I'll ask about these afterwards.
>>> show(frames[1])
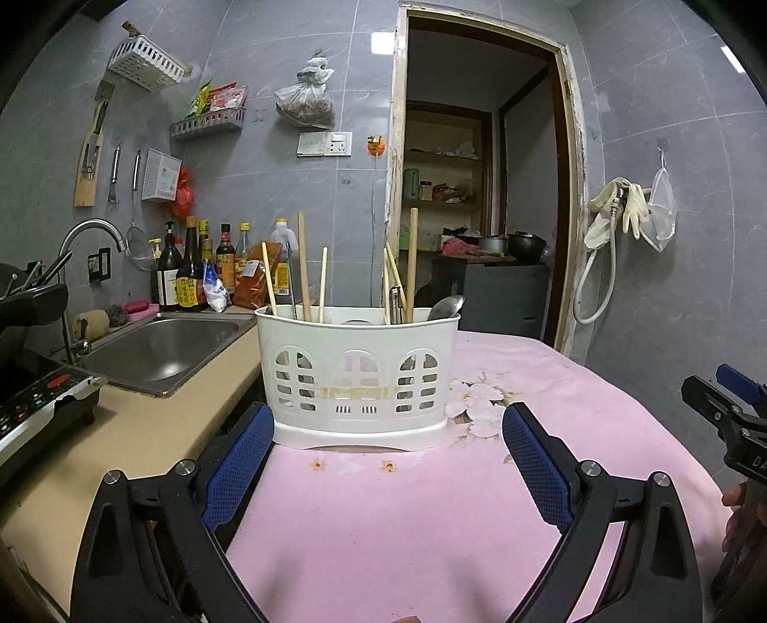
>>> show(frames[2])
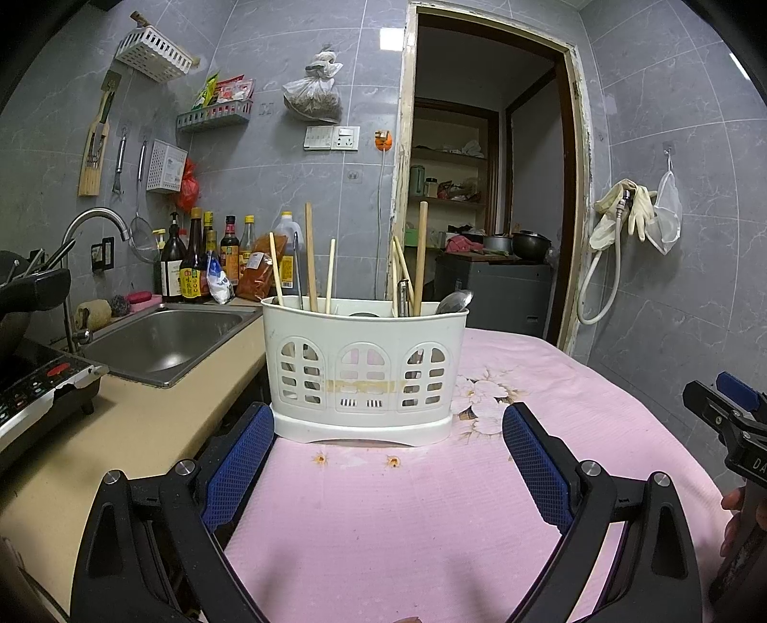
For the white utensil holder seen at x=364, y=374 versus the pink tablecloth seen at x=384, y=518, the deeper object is the white utensil holder.
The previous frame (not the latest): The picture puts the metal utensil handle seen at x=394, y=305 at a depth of 29.2 centimetres.
